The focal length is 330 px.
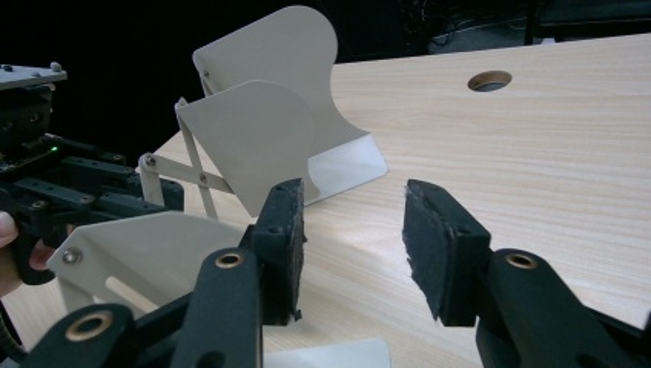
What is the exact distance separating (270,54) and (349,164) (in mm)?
149

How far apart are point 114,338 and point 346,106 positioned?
0.473 m

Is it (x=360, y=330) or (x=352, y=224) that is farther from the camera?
(x=352, y=224)

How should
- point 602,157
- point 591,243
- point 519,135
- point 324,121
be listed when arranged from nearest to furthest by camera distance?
point 591,243 < point 602,157 < point 519,135 < point 324,121

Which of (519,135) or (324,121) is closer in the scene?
(519,135)

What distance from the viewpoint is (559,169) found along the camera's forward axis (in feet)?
0.929

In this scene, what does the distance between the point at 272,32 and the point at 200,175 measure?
0.150 metres

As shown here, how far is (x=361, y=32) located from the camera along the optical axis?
1.759 metres

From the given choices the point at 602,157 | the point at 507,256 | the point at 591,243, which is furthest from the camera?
the point at 602,157

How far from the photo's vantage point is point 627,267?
21.1 cm

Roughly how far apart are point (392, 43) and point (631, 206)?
1.729 metres

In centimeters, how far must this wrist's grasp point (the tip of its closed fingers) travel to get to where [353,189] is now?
24.9

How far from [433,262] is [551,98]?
361 millimetres

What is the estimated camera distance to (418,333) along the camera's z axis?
0.229 m

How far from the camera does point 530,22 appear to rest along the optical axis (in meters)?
0.953

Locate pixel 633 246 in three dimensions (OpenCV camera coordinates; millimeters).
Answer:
(204, 41, 220)

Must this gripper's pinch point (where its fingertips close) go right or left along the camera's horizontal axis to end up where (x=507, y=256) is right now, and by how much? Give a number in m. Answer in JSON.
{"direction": "right", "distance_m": 0.029}

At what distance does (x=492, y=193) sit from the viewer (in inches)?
11.43

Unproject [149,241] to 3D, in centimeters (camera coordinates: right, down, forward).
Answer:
(-9.7, 3.2, 18.3)

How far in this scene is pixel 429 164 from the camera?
1.132 feet

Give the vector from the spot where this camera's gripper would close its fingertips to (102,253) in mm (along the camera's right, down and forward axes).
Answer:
(-128, 31, 65)

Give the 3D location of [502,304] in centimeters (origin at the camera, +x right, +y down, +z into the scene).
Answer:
(3.2, 2.2, 6.0)

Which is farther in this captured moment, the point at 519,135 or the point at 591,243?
the point at 519,135

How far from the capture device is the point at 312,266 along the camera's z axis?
0.305m

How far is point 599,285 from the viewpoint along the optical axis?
0.687 feet

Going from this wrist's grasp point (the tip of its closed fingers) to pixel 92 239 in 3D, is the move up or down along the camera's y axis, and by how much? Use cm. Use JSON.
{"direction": "down", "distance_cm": 2.3}

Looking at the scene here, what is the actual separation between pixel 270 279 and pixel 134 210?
6.35 inches
